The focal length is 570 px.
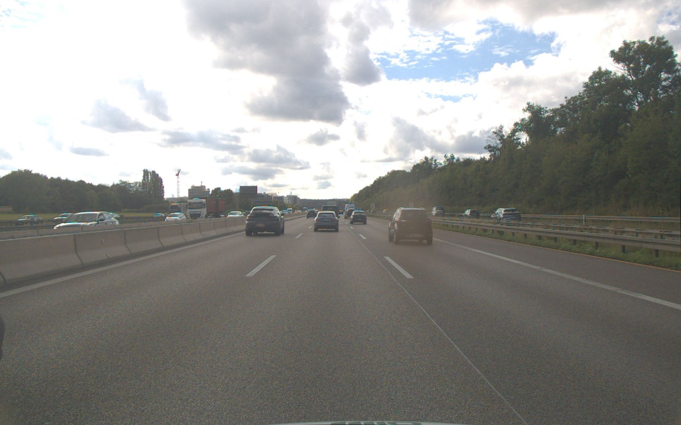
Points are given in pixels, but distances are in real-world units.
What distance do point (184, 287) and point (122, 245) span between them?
785cm

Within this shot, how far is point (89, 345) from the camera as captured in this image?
21.2ft

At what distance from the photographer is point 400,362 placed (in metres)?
5.76

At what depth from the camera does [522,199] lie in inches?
2913

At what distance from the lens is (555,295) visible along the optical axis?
10517 mm

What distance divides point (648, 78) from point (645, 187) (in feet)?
80.6

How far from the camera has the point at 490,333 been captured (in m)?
7.16

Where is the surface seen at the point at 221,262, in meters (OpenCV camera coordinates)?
(-3.60, 1.46, 16.56)

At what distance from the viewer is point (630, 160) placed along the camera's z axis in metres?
50.1

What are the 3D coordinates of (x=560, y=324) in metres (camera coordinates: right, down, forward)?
(2.91, 1.50, 7.77)

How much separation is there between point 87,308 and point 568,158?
218ft

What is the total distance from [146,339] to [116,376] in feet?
4.89

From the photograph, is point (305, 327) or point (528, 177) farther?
point (528, 177)

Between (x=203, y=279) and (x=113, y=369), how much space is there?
7232 millimetres

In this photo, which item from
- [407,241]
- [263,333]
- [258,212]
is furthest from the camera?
[258,212]

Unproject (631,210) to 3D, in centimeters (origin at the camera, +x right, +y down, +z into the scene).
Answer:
(2371, 12, 4756)

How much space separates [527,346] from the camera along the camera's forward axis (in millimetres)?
6538

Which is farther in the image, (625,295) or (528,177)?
(528,177)

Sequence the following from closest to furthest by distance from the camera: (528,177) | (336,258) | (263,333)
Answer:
(263,333) < (336,258) < (528,177)

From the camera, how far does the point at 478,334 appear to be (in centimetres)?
713

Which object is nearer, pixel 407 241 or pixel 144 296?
pixel 144 296

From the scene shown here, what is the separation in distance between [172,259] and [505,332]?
12456 millimetres

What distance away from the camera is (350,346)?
6451mm
